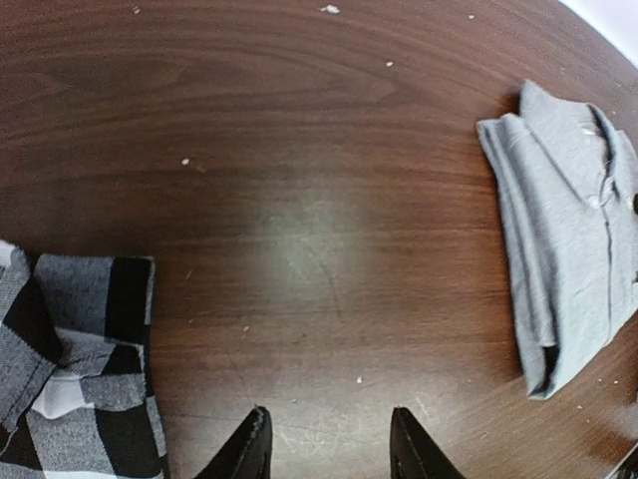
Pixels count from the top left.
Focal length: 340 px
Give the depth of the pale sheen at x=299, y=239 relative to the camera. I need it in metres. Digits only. 0.175
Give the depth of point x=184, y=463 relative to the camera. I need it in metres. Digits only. 0.149
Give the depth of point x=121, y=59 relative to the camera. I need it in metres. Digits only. 0.145
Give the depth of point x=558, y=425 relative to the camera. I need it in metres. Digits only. 0.250
